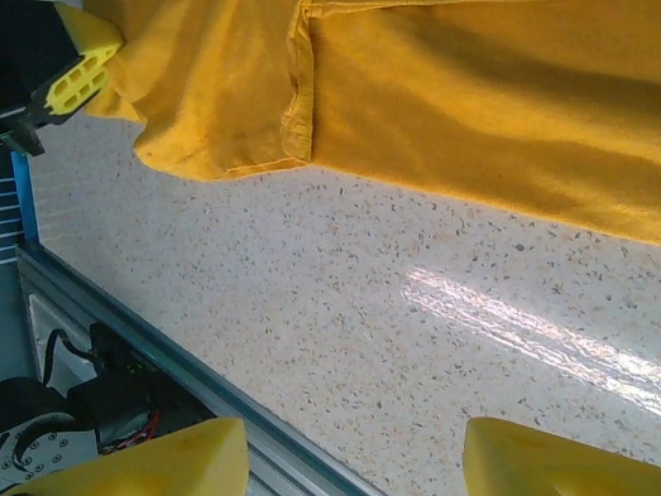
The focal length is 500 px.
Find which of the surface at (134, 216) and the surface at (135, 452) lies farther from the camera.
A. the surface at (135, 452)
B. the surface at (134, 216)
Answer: B
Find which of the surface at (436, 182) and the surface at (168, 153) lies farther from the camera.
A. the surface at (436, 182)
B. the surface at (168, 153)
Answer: B
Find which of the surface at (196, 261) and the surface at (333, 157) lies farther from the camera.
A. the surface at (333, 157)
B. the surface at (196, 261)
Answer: B
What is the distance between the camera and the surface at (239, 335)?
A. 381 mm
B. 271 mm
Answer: A
